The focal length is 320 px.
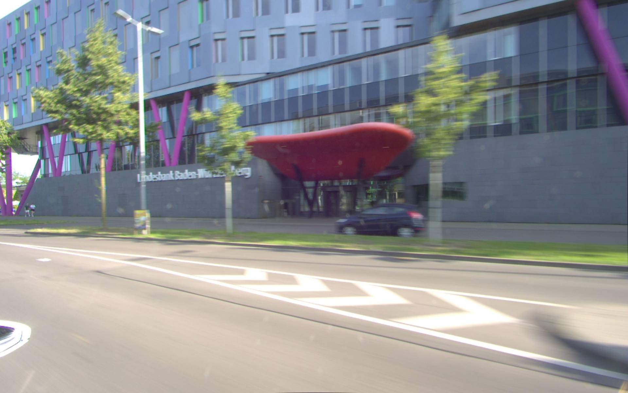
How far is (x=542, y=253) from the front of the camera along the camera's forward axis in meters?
9.25

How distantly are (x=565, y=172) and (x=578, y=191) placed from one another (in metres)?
1.17

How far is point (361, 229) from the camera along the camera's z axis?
1419 centimetres

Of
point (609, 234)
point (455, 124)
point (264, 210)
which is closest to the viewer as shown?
point (455, 124)

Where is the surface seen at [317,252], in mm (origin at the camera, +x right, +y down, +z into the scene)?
(83, 1504, 10123)

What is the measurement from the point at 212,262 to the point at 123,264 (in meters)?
2.16

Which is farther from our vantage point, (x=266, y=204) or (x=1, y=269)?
(x=266, y=204)

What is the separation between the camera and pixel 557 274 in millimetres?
6888

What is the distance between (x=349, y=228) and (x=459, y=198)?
957 cm

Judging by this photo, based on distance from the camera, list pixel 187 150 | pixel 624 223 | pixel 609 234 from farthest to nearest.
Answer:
1. pixel 187 150
2. pixel 624 223
3. pixel 609 234

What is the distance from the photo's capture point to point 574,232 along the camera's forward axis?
46.1ft

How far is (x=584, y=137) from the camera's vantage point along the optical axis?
17108 millimetres

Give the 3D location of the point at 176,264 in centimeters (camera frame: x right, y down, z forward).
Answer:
(-340, 147, 790)

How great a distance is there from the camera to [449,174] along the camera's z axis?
66.2 feet

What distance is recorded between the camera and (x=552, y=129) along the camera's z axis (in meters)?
18.6

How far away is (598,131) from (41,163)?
6800 centimetres

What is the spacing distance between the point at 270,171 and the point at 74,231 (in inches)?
592

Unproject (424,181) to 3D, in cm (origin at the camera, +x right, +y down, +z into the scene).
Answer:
(755, -139, 2195)

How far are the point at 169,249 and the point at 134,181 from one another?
92.0 feet

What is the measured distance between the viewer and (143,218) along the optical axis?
626 inches

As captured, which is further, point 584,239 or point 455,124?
point 584,239

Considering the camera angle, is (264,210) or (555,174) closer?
(555,174)

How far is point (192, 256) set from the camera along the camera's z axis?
30.3ft
